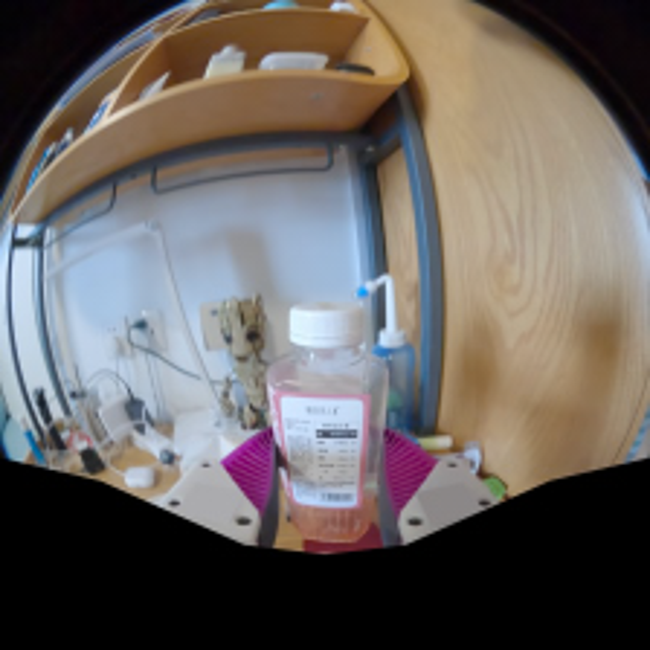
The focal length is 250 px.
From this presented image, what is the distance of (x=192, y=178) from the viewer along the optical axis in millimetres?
386

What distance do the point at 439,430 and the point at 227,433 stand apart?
0.315 metres

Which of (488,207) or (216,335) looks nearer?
(488,207)

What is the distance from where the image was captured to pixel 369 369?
111 millimetres

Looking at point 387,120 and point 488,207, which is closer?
point 488,207

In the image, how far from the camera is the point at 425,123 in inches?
9.73

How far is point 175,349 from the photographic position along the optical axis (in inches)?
17.14

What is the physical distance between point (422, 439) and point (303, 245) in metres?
0.394

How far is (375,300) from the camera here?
474mm

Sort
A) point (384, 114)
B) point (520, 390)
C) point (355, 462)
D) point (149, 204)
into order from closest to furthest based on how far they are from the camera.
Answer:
point (355, 462) < point (520, 390) < point (384, 114) < point (149, 204)

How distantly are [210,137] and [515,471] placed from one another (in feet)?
1.974

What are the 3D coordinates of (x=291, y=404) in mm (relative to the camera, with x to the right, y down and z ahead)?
(-15, 35, 105)

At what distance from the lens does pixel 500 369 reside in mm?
229

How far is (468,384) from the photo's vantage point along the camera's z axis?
28.4 centimetres

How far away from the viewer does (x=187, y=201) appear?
0.395 meters

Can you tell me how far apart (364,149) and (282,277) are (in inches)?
10.89

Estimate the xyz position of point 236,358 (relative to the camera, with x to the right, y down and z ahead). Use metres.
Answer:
(-0.119, 0.046, 0.324)

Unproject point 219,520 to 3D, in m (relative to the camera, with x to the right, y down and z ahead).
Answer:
(-0.035, 0.065, 0.058)

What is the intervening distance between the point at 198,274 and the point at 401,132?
1.375ft

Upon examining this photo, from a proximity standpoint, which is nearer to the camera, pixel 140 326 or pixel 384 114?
pixel 384 114

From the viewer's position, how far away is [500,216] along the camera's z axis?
194mm

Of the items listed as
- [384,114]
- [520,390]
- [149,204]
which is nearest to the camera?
[520,390]
